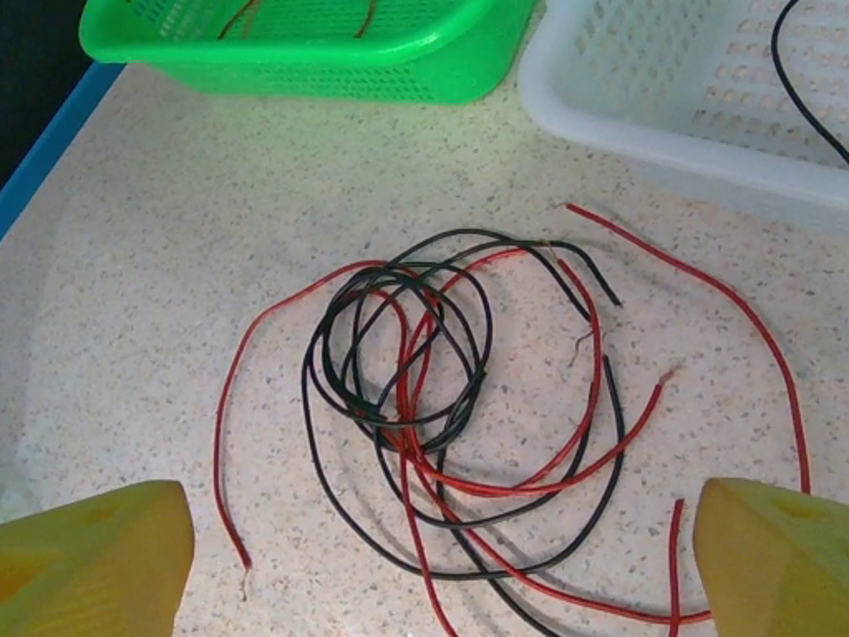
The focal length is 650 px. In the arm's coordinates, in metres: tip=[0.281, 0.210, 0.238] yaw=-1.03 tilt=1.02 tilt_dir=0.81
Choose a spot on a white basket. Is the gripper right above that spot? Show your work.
White basket: at (645, 62)
Spot straight below the gripper: (652, 586)
Error right in the picture ≈ 0.042 m
Error up in the picture ≈ 0.237 m
Picture right, in the arm's axes = (cos(yaw), sin(yaw)) = (cos(-1.03), sin(-1.03)) = (0.515, -0.857)
Picture up, in the arm's axes = (-sin(yaw), cos(yaw)) = (0.857, 0.515)
Move = error right × picture right + error up × picture up = 0.042 × (0.515, -0.857) + 0.237 × (0.857, 0.515) = (0.225, 0.086) m
Goal = tip + move = (0.281, 0.210) + (0.225, 0.086) = (0.506, 0.296) m
Length of the move = √(0.225² + 0.086²) = 0.241 m
Lined up (within 0.02 m)? 0.241 ≥ 0.02, so no
